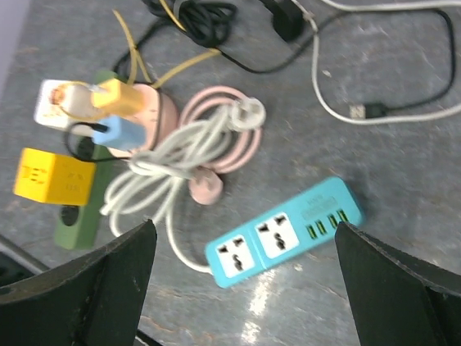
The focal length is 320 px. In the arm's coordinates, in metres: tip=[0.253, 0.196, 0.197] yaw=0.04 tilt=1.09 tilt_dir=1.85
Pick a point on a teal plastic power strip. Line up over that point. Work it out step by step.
Teal plastic power strip: at (283, 232)
Going straight down, the gripper lands at: (320, 235)
Error right in the image ≈ -0.035 m
Error up in the image ≈ 0.003 m
Image right, in the arm's axes = (cos(yaw), sin(yaw)) = (cos(0.04), sin(0.04)) = (0.999, 0.040)
Image up, in the arm's axes = (-sin(yaw), cos(yaw)) = (-0.040, 0.999)
Move = error right × image right + error up × image up = -0.035 × (0.999, 0.040) + 0.003 × (-0.040, 0.999) = (-0.035, 0.002) m
New position = tip + move = (0.253, 0.196) + (-0.035, 0.002) = (0.218, 0.198) m
Length of the move = √((-0.035)² + 0.002²) = 0.035 m
Lined up before the move (within 0.02 m)? 0.035 ≥ 0.02, so no
